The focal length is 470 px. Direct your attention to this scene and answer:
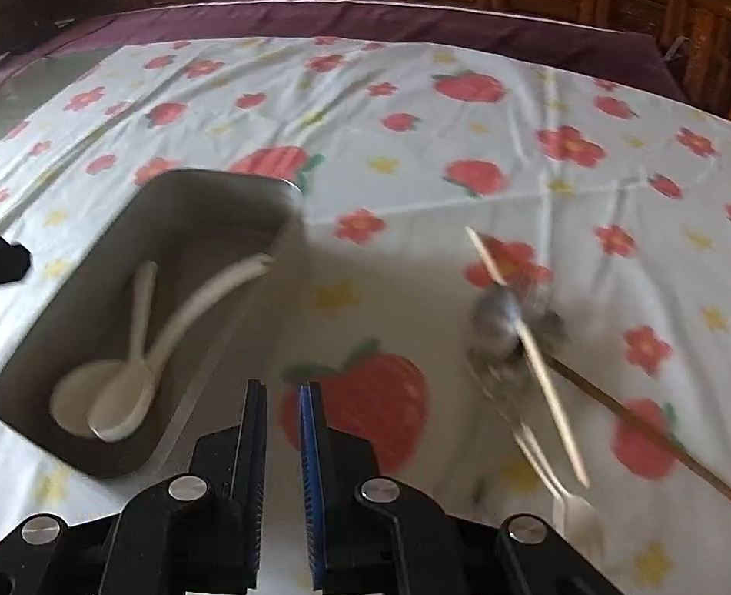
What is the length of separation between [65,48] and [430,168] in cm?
135.9

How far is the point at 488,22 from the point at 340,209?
2.703ft

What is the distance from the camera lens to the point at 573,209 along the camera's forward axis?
0.35 meters

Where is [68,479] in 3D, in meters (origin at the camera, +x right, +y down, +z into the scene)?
(-0.166, 0.108, 0.219)

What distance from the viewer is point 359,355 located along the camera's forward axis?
10.77 inches

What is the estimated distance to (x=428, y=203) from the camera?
35.4 centimetres

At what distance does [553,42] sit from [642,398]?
0.86 m

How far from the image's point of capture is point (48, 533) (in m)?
0.06

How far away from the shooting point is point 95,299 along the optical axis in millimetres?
273

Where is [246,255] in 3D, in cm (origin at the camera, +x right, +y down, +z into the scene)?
(-8.3, -2.9, 32.3)

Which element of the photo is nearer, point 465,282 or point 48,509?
point 48,509

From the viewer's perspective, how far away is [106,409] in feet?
0.70

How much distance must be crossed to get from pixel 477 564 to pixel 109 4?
1.90 metres

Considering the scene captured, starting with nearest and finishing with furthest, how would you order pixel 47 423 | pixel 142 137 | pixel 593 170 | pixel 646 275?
pixel 47 423
pixel 646 275
pixel 593 170
pixel 142 137

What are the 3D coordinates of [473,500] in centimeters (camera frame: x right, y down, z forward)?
(5.7, 10.0, 21.7)

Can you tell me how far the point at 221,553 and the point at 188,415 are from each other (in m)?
0.14

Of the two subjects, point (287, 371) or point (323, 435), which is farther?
point (287, 371)

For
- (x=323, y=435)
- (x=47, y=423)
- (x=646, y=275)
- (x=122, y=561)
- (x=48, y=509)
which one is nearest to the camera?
(x=122, y=561)

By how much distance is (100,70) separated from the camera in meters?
0.61

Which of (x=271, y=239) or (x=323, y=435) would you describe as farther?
(x=271, y=239)

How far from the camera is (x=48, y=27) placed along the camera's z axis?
50.64 inches

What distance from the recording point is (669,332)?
0.27 metres

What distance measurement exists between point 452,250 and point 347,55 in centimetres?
35.9
